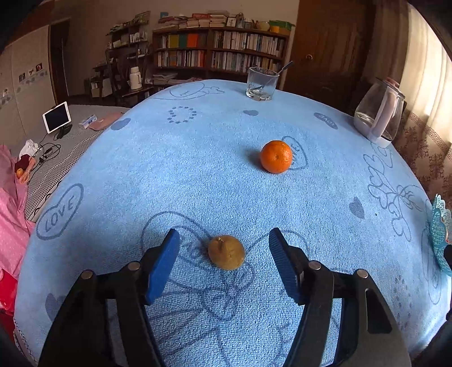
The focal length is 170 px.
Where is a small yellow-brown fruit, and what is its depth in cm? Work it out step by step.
Pixel: (226, 252)
Edges: (208, 256), (244, 249)
Span in the image = sqrt((244 - 208)^2 + (256 - 249)^2) = 37 px
Physical span: about 2.7 cm
Depth = focal length * physical span / span in the image = 170 * 2.7 / 37 = 12.4 cm
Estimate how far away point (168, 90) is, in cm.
36.1
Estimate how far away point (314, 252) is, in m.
0.140
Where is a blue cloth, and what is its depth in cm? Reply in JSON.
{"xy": [198, 175], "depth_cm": 18.8}
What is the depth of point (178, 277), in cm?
11.4
